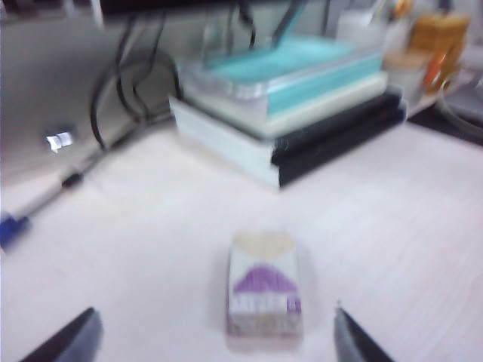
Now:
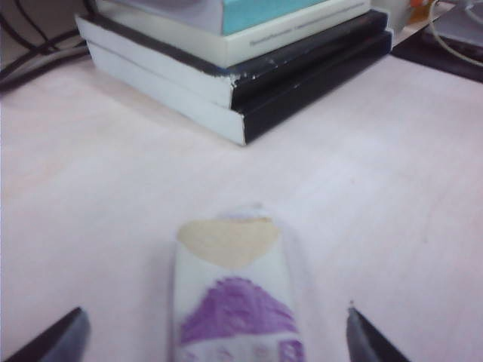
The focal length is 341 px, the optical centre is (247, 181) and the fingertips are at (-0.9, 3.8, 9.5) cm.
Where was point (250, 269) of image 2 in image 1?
[274, 260]
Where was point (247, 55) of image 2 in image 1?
[284, 129]
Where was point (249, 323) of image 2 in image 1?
[271, 286]
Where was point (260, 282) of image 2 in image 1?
[279, 267]
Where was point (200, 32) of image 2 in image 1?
[252, 116]
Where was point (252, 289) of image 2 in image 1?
[274, 270]
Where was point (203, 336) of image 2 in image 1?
[245, 291]
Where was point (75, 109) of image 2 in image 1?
[167, 160]
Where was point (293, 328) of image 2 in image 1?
[296, 292]
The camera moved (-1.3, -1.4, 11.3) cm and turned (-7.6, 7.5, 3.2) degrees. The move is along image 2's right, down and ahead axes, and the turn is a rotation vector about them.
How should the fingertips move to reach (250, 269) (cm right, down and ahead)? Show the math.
Same point in image 1: (274, 260)
Lens distortion: small
Without the rotation = (274, 260) rotated by (7.6, -7.5, -3.2) degrees = (232, 213)
Shift in y = 213 - 269 = -56 px
Pixels from centre = 213 - 181 = 32 px
Depth = (focal length * move down - pixels from centre * move ahead) / shift = (341 * (-1.4) - 32 * 11.3) / (-56) = (-477.4 - 361.6) / (-56) = -839 / (-56) = 15.0 cm
Right of the camera = (x - centre x) * depth / focal length = (250 - 247) * 15.0 / 341 = 0.1 cm
Down from the camera = (y - centre y) * depth / focal length = (269 - 181) * 15.0 / 341 = 3.9 cm
From the fingertips = (right, down, depth) - fingertips = (0.1, 3.9, 15.0) - (-0.9, 3.8, 9.5) = (1.0, 0.1, 5.5) cm
Would the fingertips close on that exact spot? no
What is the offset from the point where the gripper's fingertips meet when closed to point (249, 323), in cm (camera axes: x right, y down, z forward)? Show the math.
Same point in image 1: (271, 286)
Lens distortion: small
Without the rotation = (271, 286) rotated by (7.6, -7.5, -3.2) degrees = (231, 238)
Shift in y = 238 - 323 = -85 px
Pixels from centre = 238 - 181 = 57 px
Depth = (focal length * move down - pixels from centre * move ahead) / shift = (341 * (-1.4) - 57 * 11.3) / (-85) = (-477.4 - 644.1) / (-85) = -1121.5 / (-85) = 13.2 cm
Right of the camera = (x - centre x) * depth / focal length = (249 - 247) * 13.2 / 341 = 0.1 cm
Down from the camera = (y - centre y) * depth / focal length = (323 - 181) * 13.2 / 341 = 5.5 cm
From the fingertips = (right, down, depth) - fingertips = (0.1, 5.5, 13.2) - (-0.9, 3.8, 9.5) = (1.0, 1.7, 3.7) cm
Would the fingertips close on that exact spot? no
